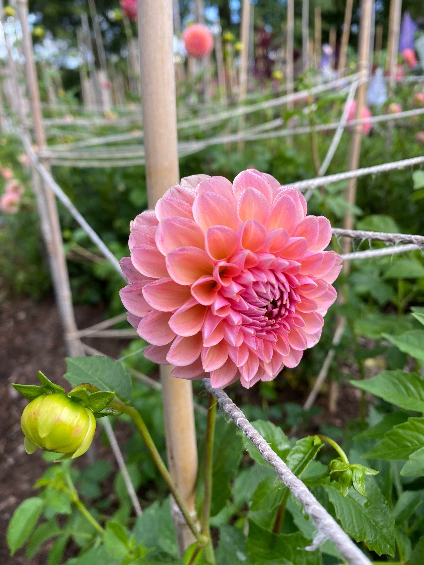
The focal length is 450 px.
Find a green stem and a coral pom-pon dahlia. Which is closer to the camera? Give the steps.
Green stem: pixel (155, 458), depth ≈ 26.0 cm
Coral pom-pon dahlia: pixel (229, 277), depth ≈ 21.1 cm
Compare the depths: 21.1 < 26.0
Closer to the camera: coral pom-pon dahlia
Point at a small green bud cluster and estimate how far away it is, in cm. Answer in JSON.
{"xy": [61, 417], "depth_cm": 19.8}
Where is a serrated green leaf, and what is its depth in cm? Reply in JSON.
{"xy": [365, 516], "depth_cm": 23.4}
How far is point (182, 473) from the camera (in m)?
0.312
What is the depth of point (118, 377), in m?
0.262
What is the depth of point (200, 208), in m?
0.199
